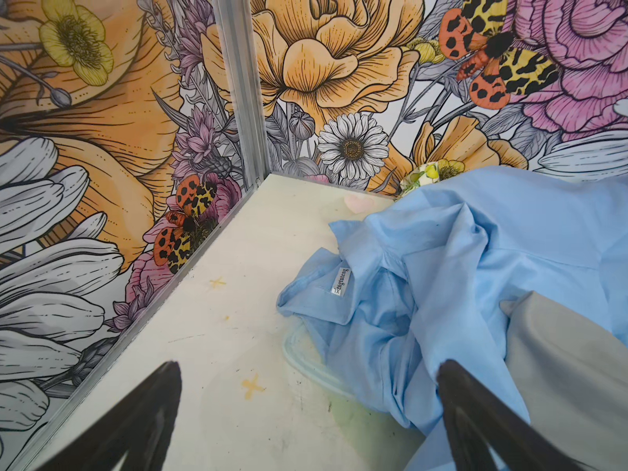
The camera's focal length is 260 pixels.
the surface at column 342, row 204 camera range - 461 mm
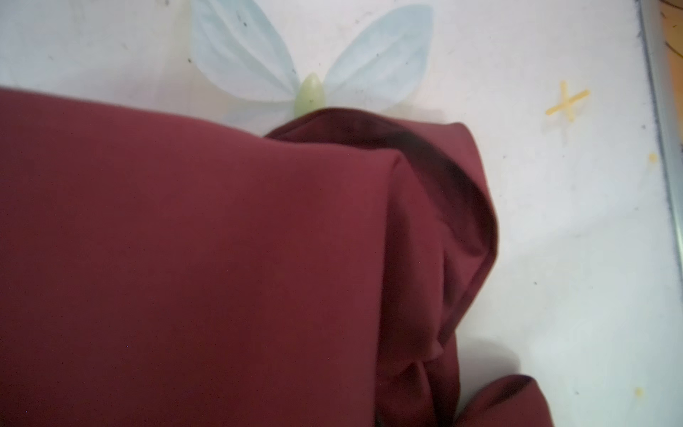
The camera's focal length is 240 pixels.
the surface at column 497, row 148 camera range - 113 mm
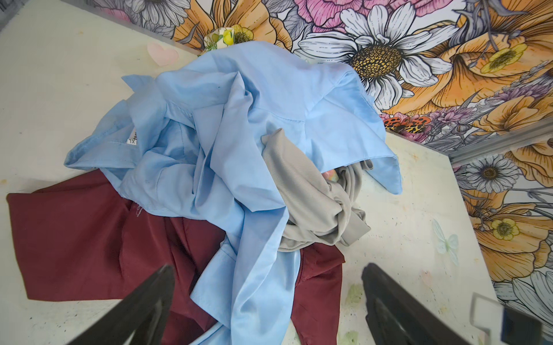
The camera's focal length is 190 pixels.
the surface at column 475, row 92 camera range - 478 mm
